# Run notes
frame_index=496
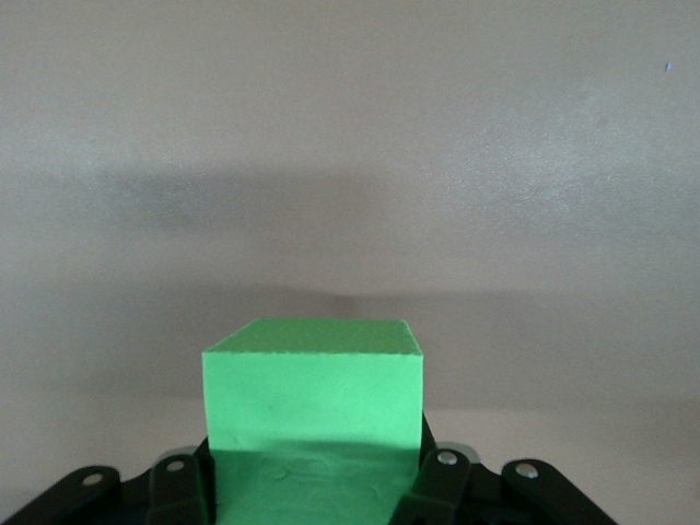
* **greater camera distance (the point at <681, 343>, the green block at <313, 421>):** The point at <681, 343>.
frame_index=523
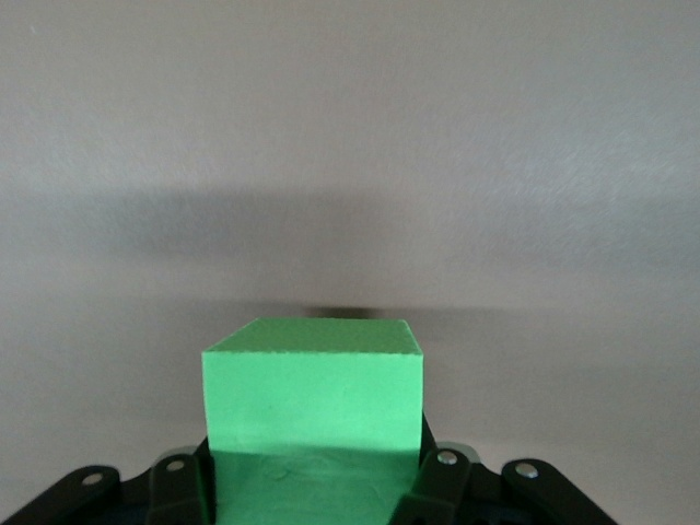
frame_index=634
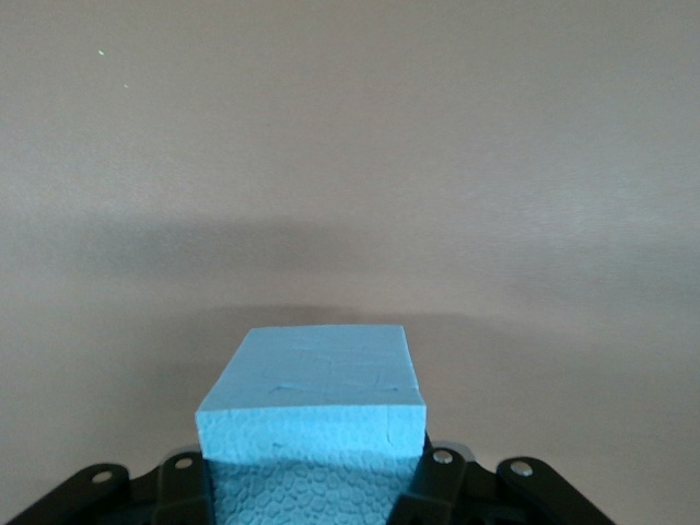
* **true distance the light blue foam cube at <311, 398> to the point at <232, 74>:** 18cm.
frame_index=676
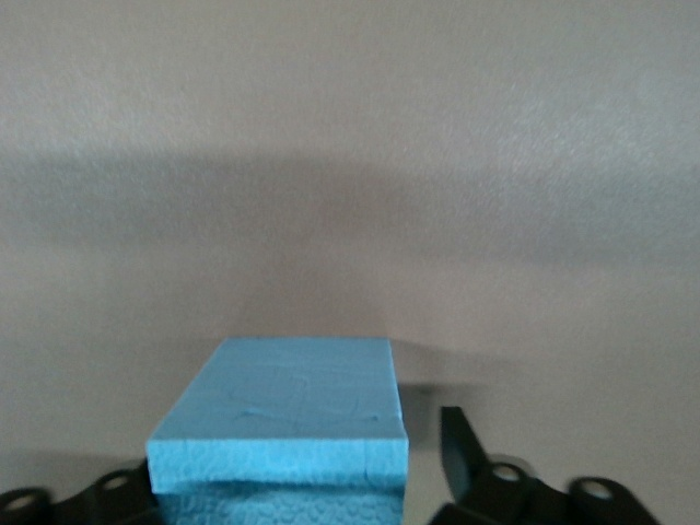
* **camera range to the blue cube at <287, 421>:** 10cm.
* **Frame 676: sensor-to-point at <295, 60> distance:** 13cm.
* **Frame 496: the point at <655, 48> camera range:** 19cm.
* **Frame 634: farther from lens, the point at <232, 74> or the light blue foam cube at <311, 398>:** The point at <232, 74>.
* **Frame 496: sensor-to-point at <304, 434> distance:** 11cm.
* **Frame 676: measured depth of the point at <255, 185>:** 14cm.
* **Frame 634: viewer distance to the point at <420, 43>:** 21cm.
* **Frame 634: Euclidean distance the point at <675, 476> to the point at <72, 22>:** 40cm.
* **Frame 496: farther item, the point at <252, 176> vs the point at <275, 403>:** The point at <252, 176>.
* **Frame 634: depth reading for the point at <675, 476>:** 22cm.
